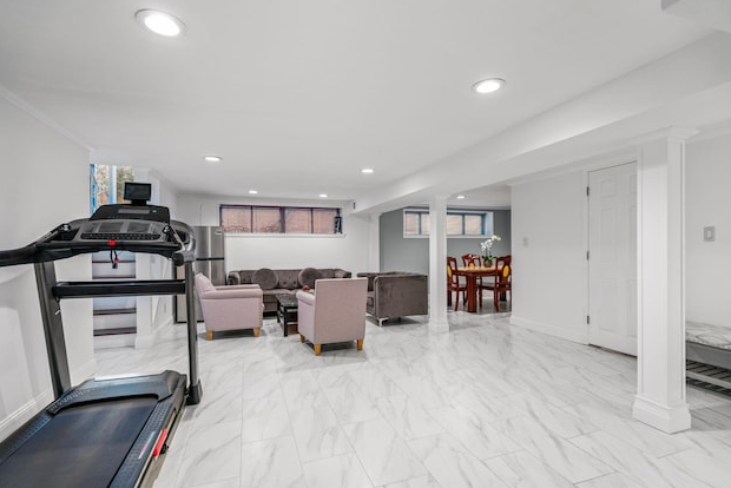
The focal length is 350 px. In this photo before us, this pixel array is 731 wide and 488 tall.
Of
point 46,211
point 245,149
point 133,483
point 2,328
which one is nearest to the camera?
point 133,483

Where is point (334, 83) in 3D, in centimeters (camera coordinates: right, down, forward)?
(-19, -97, 215)

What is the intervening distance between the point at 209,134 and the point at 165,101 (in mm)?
713

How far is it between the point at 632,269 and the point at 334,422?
3615 millimetres

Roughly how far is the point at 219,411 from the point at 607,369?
3592 mm

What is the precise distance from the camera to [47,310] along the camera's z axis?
90.4 inches

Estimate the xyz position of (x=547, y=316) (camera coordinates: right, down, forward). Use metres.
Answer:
(2.54, 1.01, 4.91)

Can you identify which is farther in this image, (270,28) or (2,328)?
(2,328)

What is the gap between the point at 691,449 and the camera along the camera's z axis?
2.10 meters

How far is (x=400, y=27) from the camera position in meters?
1.60

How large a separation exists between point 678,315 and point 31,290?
4437 millimetres

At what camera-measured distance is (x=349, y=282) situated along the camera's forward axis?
399 centimetres

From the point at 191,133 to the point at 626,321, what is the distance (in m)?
4.89

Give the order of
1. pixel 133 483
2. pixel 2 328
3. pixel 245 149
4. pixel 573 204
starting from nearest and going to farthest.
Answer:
pixel 133 483 → pixel 2 328 → pixel 245 149 → pixel 573 204

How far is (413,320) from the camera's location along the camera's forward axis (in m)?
5.97

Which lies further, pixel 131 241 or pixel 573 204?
pixel 573 204

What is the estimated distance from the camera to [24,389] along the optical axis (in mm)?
2394

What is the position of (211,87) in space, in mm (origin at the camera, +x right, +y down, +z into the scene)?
(-963, -977, 2219)

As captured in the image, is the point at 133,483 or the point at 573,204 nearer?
the point at 133,483

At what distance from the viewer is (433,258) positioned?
16.8ft

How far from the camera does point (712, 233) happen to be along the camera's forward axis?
10.8ft

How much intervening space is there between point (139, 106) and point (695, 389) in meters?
4.99

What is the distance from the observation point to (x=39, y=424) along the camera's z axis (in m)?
1.97
